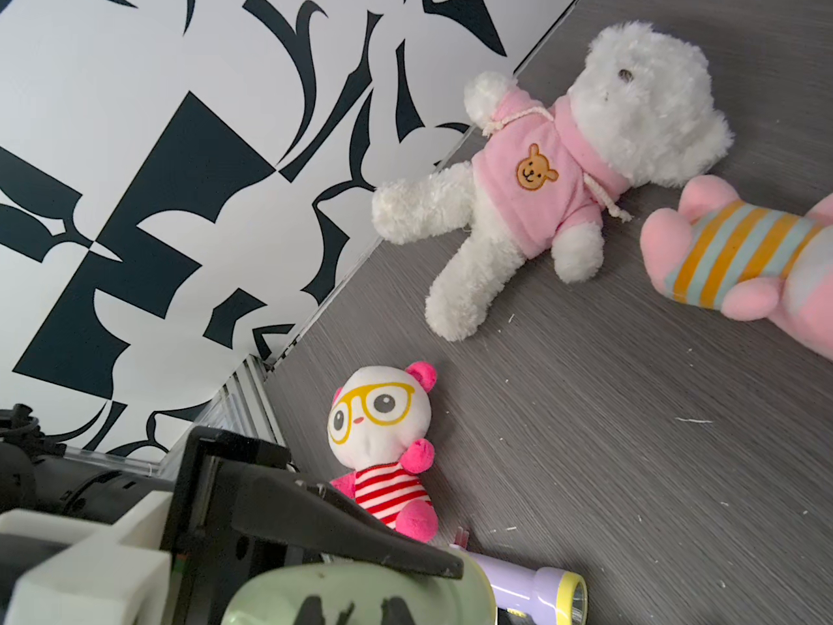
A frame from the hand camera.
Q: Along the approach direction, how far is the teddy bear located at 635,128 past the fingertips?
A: 35.3 cm
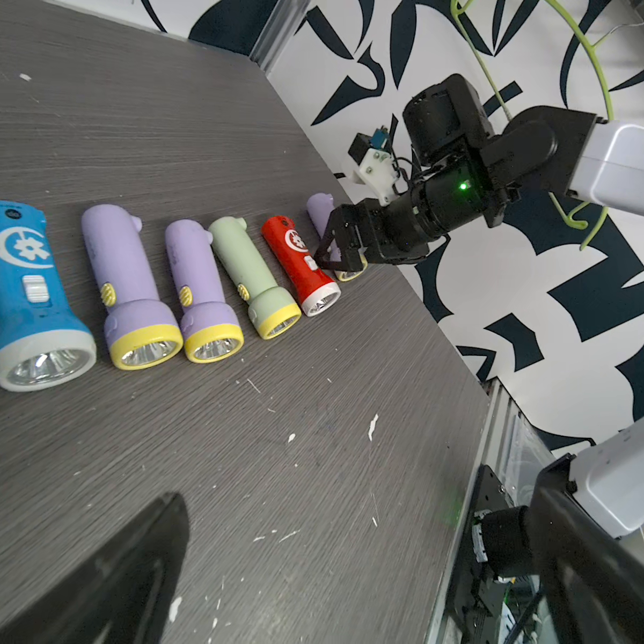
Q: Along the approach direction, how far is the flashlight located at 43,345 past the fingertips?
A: 10.9 cm
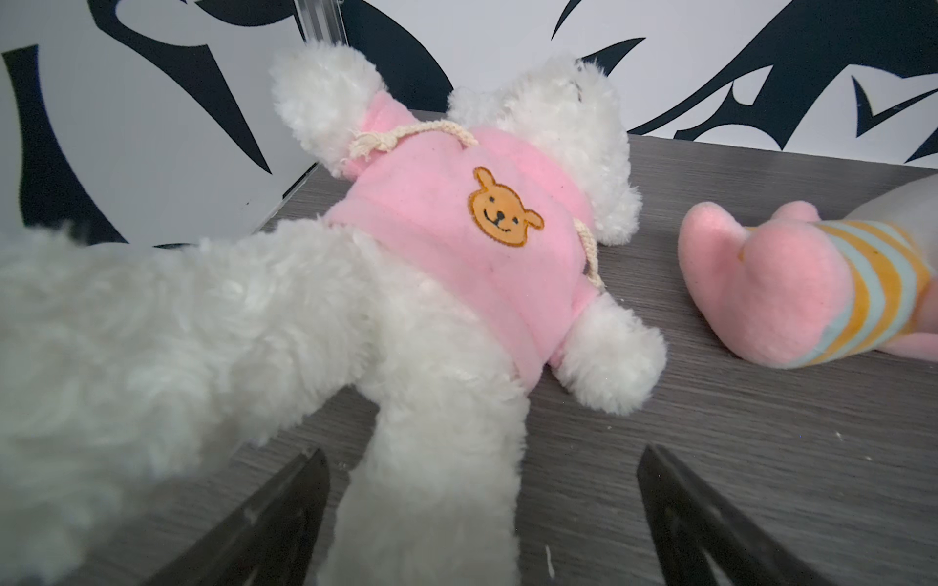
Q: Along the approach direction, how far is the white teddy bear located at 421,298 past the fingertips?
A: 3.5 cm
